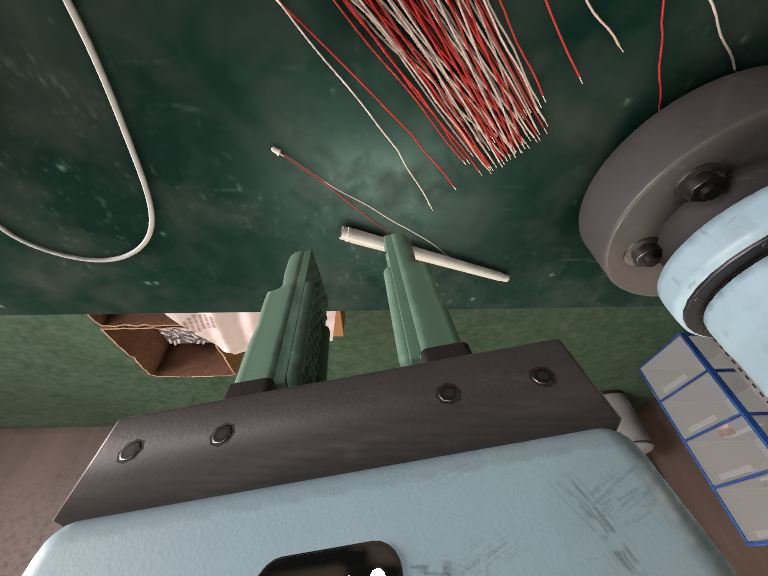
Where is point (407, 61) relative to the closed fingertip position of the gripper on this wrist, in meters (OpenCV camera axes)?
(0.027, -0.118, 0.030)

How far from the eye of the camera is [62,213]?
252 millimetres

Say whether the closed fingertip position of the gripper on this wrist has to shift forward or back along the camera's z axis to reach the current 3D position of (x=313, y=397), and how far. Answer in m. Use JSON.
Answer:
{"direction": "back", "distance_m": 0.088}

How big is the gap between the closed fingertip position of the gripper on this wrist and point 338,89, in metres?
0.119

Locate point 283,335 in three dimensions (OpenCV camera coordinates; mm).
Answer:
(-30, 14, 98)

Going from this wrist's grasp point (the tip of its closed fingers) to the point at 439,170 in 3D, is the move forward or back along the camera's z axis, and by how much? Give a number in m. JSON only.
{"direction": "forward", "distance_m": 0.083}

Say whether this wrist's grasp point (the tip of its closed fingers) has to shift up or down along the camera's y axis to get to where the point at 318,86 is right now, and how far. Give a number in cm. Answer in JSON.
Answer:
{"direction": "up", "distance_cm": 11.1}

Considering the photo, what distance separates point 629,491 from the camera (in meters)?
0.043

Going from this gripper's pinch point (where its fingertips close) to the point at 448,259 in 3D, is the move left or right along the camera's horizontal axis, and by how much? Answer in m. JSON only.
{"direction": "right", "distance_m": 0.071}

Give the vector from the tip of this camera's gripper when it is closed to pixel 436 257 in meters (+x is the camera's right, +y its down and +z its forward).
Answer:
(0.060, -0.018, 0.132)

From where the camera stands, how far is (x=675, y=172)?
19.2 cm

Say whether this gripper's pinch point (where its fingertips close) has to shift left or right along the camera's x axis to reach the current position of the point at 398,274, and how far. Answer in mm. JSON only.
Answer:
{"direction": "right", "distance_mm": 19}

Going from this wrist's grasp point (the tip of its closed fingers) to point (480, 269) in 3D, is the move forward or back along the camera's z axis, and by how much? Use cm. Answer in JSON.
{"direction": "forward", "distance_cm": 14.7}

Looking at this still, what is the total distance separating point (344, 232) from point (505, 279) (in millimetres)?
160

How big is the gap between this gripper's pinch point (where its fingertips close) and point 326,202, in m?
0.119

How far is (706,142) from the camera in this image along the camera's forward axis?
180mm

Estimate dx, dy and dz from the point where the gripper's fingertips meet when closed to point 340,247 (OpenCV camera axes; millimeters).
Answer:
(-24, -26, 133)

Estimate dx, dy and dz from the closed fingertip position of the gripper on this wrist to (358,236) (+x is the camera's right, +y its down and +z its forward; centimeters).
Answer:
(-0.7, -3.3, 11.0)
